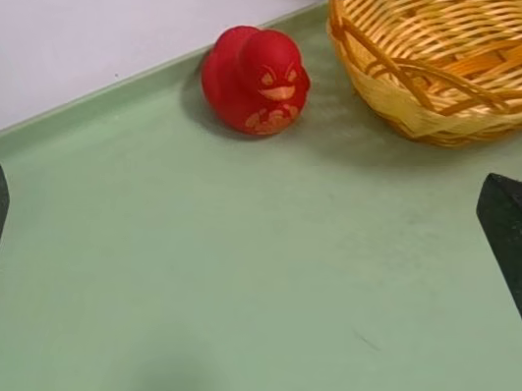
Compare the depth of the duck @ column 256, row 80 and the tray @ column 203, row 363; which is closer to the camera?
(A) the tray
(B) the duck

(A)

What does the duck @ column 256, row 80 measure across?
(A) 178 millimetres
(B) 92 millimetres
(C) 345 millimetres
(D) 47 millimetres

(D)

